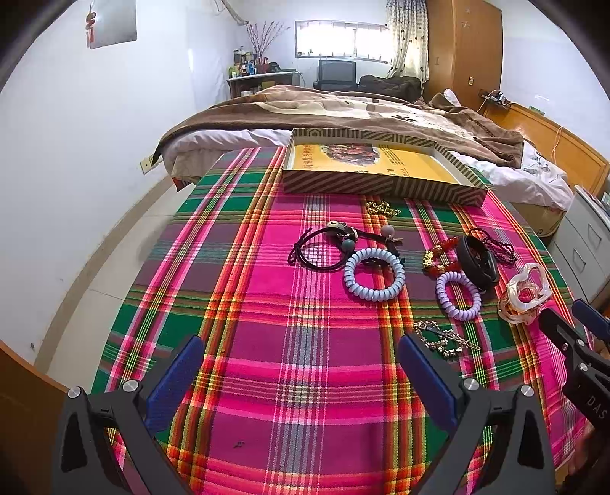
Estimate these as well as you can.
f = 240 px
in the picture how much farther away the spot at pixel (448, 127) is than the spot at pixel (209, 376)
(a) 167 cm (b) 89 cm (c) 48 cm
(b)
in the picture how much farther away the spot at pixel (467, 154) is than the spot at pixel (461, 344)
(a) 194 cm (b) 376 cm (c) 52 cm (d) 100 cm
(c)
in the picture how much farther away the spot at pixel (352, 116) is than the spot at pixel (304, 237)
(a) 110 cm (b) 35 cm (c) 19 cm (d) 62 cm
(d)
Please tell me the depth of the spot at pixel (162, 101) as seen from the camera.
(a) 113 cm (b) 190 cm
(a)
How far off is the spot at pixel (304, 237) from the spot at pixel (162, 101)?
(a) 725 cm (b) 87 cm (c) 357 cm (d) 176 cm
(d)
Taking depth into account, what's the distance between the spot at pixel (209, 376) and the spot at pixel (467, 154)?
(a) 101 cm (b) 491 cm (c) 46 cm (d) 223 cm
(a)
